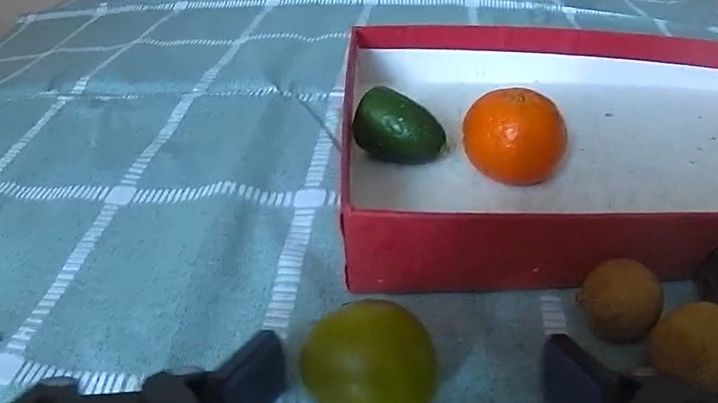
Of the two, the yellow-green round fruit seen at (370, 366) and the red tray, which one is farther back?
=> The red tray
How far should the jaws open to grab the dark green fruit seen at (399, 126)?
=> 0.041 meters
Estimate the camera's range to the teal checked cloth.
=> 0.235 meters
